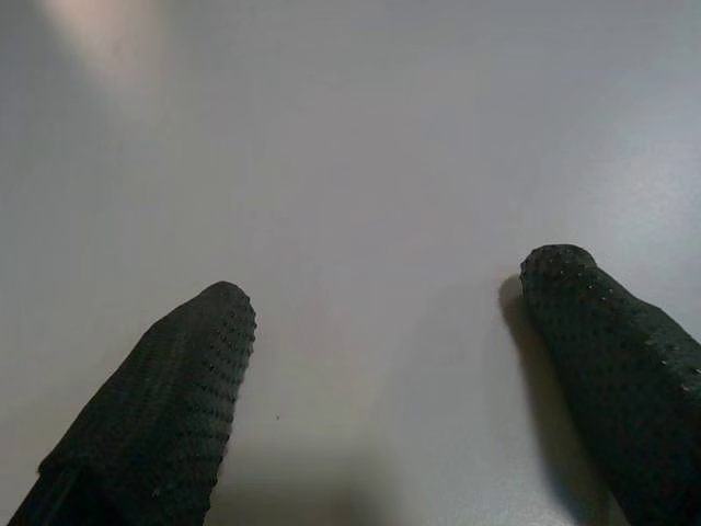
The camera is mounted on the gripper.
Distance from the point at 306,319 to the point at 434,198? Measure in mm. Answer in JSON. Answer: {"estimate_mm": 50}
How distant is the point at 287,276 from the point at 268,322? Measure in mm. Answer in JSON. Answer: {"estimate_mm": 13}
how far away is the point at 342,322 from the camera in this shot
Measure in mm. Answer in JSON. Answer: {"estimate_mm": 101}
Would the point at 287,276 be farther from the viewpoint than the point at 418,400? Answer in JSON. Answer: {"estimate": true}
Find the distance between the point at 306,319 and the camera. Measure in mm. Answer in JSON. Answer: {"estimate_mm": 102}
